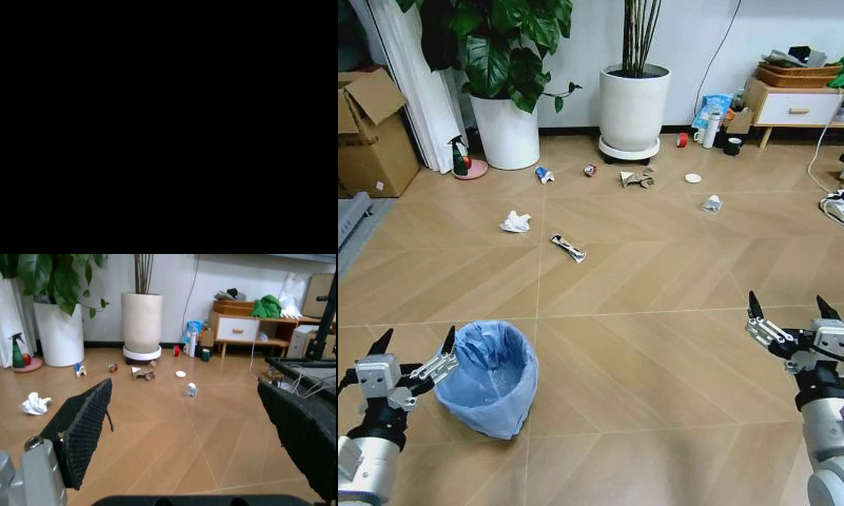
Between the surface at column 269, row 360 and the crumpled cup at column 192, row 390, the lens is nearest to the crumpled cup at column 192, row 390.
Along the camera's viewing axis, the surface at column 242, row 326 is 1.9 m out.
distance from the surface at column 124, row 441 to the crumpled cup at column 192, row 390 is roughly 0.6 m
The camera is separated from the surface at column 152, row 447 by 0.9 m.
